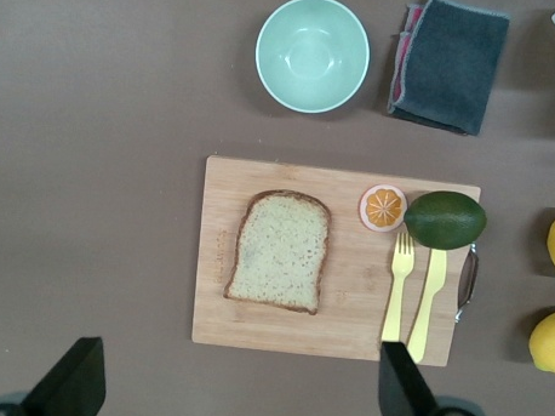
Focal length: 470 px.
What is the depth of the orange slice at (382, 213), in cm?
56.0
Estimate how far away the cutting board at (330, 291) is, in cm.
60.5
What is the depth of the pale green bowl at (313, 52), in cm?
50.4
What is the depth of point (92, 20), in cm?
53.8
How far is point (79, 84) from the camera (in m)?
0.550
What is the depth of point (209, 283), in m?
0.578
